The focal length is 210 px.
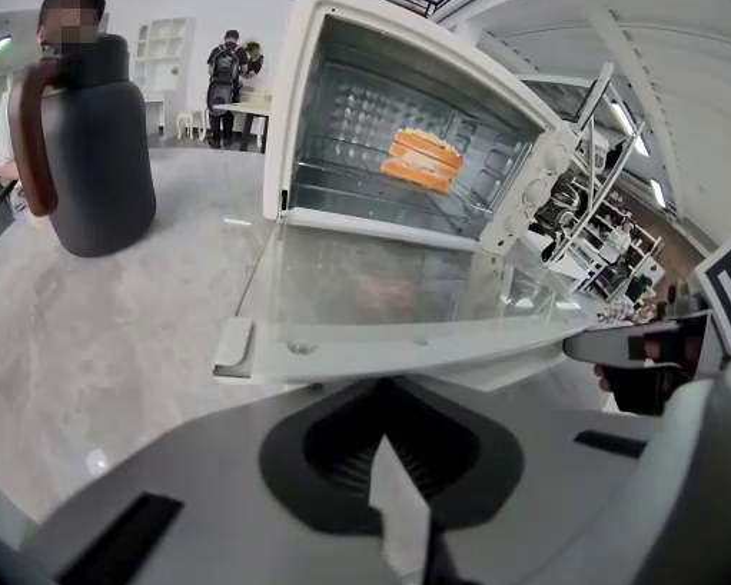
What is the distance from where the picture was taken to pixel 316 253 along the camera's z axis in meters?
0.250

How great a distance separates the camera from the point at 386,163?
263 millimetres

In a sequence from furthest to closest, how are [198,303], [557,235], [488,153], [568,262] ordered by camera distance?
1. [568,262]
2. [557,235]
3. [488,153]
4. [198,303]

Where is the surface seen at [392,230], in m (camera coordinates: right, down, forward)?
(0.038, -0.086, 0.289)

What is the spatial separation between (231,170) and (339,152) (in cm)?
22.5

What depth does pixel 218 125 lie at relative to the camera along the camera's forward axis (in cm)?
210.2

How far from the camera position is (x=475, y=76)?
14.4 centimetres

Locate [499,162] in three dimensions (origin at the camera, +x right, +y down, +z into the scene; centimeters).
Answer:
(22.2, -21.2, 27.6)

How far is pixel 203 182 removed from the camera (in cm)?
29.6

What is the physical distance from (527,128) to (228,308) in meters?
0.441

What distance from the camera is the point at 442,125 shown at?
0.370 m

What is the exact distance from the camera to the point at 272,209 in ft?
0.742

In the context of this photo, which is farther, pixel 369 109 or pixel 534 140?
pixel 369 109

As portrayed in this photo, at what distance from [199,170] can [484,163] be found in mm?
538

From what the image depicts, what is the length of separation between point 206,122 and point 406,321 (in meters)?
3.862

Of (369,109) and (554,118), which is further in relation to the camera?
(369,109)

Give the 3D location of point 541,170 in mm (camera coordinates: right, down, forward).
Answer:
(266, -178, 232)

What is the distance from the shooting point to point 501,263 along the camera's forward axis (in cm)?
36.6

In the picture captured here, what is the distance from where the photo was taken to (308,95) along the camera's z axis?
0.174m

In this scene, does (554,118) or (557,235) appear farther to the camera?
(557,235)

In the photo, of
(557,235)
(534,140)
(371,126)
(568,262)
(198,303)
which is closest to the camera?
(198,303)

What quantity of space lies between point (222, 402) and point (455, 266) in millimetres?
319

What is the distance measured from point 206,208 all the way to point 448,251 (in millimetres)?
379
